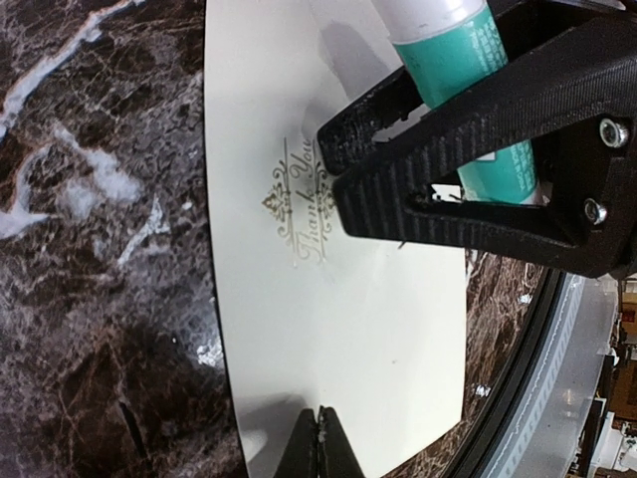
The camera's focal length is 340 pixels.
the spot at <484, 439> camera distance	6.7 inches
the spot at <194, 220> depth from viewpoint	3.2 inches
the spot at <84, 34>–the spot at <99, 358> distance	3.1 inches
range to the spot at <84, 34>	2.4 inches
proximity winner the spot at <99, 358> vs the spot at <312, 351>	The spot at <99, 358>
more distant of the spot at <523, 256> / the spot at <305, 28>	The spot at <305, 28>
